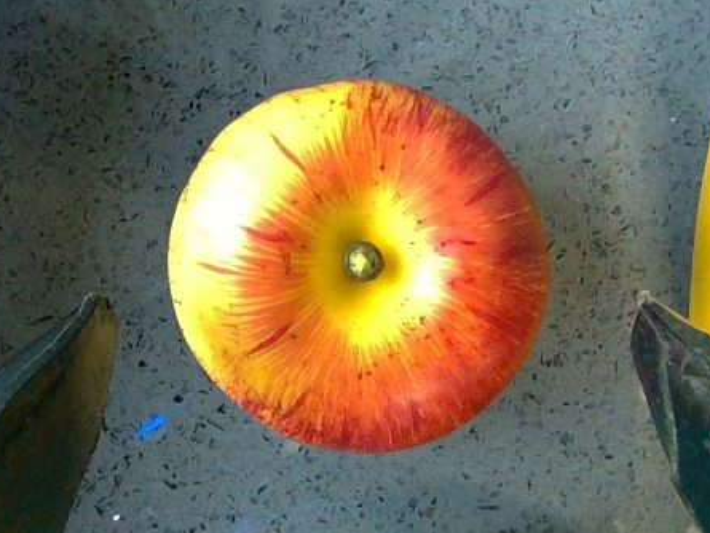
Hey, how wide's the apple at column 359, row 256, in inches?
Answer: Close to 2.6 in.
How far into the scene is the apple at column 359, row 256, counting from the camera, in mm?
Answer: Roughly 109 mm from the viewpoint.
